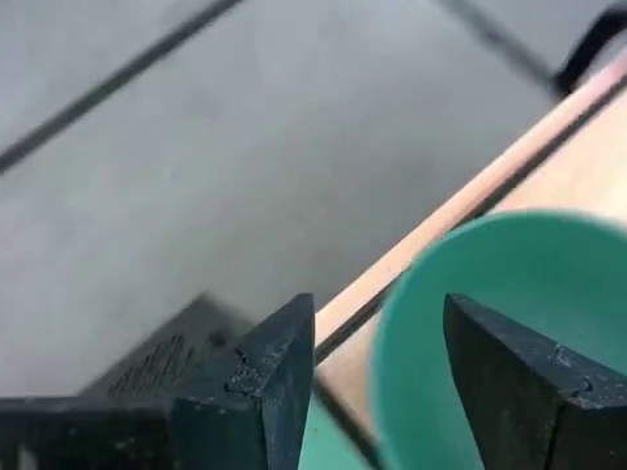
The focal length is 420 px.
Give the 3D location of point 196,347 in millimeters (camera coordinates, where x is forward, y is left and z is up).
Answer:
(651, 176, -171)

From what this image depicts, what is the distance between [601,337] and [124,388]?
637 mm

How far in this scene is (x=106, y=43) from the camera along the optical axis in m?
1.478

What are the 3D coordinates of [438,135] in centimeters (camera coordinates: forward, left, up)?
(125.0, -37.6, 30.0)

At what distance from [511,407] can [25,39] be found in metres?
1.894

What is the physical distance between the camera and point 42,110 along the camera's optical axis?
4.636 feet

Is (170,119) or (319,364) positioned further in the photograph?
(170,119)

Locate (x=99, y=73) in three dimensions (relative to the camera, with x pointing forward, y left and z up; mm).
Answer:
(1440, 702, 532)

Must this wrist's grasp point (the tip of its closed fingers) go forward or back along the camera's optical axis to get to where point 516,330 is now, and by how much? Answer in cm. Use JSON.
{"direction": "back", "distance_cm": 2.9}

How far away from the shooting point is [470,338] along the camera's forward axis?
0.085 metres

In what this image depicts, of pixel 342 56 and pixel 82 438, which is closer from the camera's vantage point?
pixel 82 438

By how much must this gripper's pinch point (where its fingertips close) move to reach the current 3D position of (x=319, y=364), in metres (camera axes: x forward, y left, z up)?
(0.155, 0.014, -0.061)

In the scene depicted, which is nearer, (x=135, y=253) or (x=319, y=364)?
(x=319, y=364)

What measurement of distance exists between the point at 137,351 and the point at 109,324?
591 mm

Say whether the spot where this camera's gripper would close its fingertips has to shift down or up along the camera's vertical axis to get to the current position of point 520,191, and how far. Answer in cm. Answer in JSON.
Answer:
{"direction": "up", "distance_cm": 5.1}

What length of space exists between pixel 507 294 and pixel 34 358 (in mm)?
1301

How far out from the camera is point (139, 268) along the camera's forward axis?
1.214 metres

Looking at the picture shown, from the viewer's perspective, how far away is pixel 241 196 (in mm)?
1252

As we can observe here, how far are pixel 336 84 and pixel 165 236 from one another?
0.701 m

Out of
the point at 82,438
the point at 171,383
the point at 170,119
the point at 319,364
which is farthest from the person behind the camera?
the point at 170,119

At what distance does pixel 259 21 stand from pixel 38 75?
2.467 ft

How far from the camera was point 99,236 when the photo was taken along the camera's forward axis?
125.4 cm

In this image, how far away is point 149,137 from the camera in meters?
1.345

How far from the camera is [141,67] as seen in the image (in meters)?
1.444

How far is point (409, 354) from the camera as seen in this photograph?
0.665ft

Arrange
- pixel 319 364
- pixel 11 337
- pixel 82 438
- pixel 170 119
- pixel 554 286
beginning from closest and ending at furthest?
pixel 82 438 < pixel 554 286 < pixel 319 364 < pixel 11 337 < pixel 170 119

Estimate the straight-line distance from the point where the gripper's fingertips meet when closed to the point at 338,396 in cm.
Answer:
16.6
